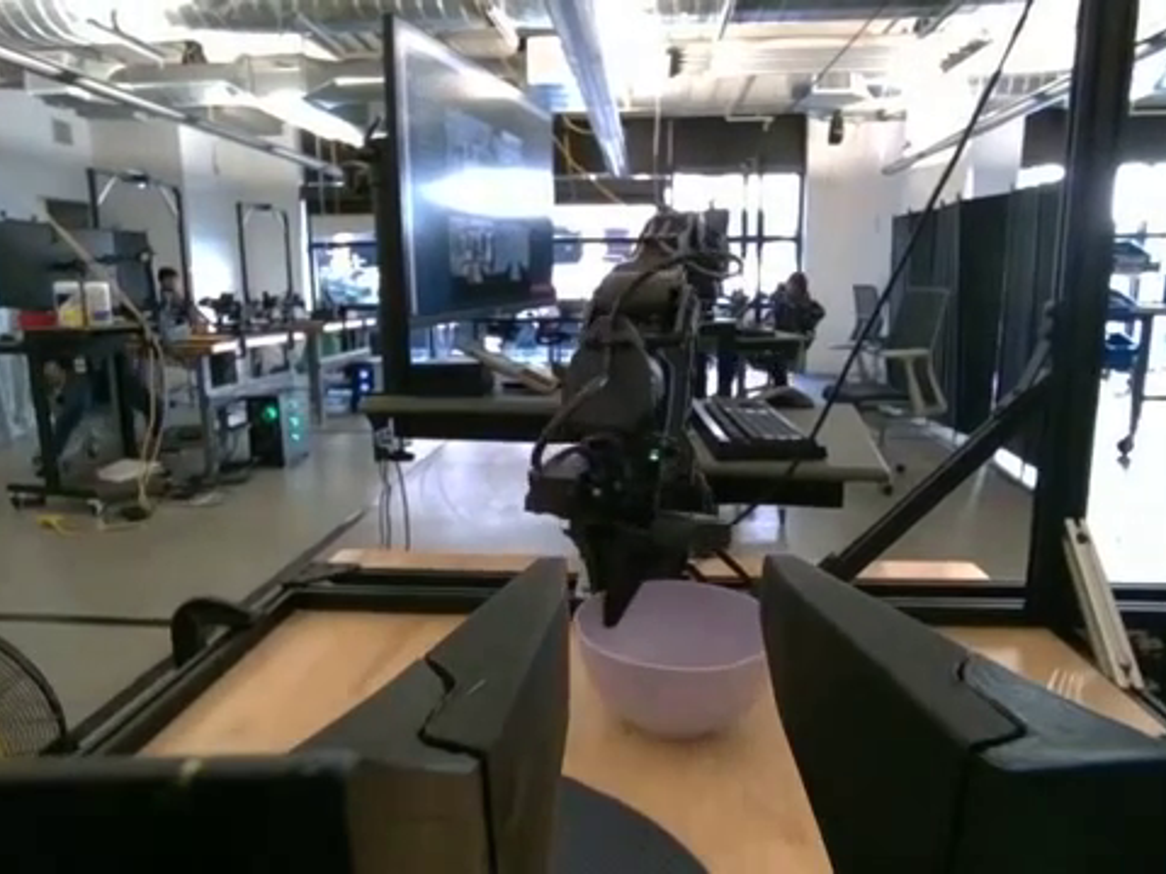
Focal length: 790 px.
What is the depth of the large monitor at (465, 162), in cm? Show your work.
Actual size ≈ 41.7 cm
Endpoints: (464, 58), (468, 315)
Size in pixels = √((468 - 464)² + (315 - 58)²) = 257 px
Distance from the camera = focal length · actual size / size in pixels = 790 · 41.7 / 257 = 128.2 cm
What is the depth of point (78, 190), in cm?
537.4
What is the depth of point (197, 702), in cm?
58.6
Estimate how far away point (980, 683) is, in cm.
6.8
